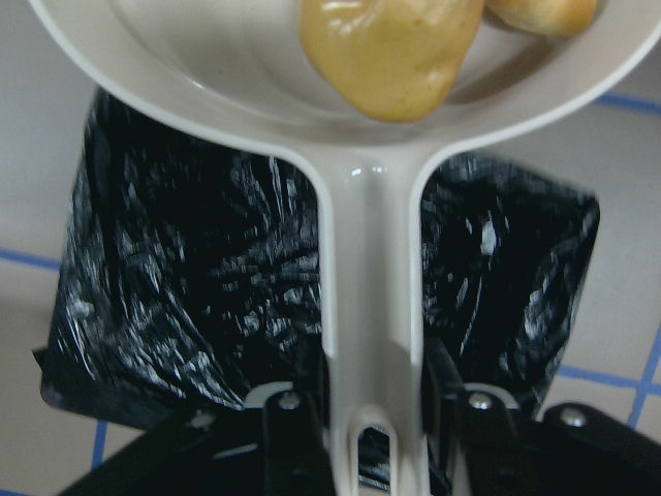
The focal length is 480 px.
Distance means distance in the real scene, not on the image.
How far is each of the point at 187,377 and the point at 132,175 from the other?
0.149 meters

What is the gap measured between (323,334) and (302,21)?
12.2 centimetres

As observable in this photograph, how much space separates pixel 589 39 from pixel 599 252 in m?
0.287

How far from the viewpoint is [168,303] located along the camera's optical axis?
343mm

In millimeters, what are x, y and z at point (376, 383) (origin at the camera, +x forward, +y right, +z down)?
(150, 12, 43)

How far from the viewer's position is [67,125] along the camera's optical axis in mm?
407

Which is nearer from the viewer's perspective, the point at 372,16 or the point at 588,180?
the point at 372,16

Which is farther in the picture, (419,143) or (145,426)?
(145,426)

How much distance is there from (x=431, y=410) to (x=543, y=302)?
0.832 ft

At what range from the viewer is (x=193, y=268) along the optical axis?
13.45 inches

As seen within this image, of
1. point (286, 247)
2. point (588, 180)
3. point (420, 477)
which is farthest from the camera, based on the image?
point (588, 180)

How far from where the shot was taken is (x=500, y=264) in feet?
1.165

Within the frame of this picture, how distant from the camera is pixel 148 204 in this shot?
13.13 inches

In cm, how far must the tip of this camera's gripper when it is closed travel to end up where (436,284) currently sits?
21.3

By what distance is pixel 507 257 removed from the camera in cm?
35.4

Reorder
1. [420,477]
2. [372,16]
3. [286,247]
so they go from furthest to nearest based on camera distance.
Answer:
[286,247]
[372,16]
[420,477]

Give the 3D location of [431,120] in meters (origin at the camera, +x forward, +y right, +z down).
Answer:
(0.200, 0.038, -0.052)

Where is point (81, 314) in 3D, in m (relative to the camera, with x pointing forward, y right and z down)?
(0.340, -0.182, 0.048)

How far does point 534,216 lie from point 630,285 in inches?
5.50

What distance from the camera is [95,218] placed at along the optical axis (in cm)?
33.1

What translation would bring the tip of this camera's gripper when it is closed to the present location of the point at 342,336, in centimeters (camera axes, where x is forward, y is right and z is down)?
(-1.0, -1.0, -1.1)

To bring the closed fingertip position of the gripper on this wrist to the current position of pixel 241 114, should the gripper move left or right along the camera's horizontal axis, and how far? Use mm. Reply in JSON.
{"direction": "left", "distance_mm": 51}

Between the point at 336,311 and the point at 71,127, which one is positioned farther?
the point at 71,127

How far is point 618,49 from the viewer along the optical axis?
0.509 feet

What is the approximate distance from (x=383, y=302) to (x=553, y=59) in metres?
0.118

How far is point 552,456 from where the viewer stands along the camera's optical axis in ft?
0.328

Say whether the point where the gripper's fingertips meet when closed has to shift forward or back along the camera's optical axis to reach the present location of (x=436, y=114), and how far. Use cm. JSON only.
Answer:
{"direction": "forward", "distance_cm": 4.3}
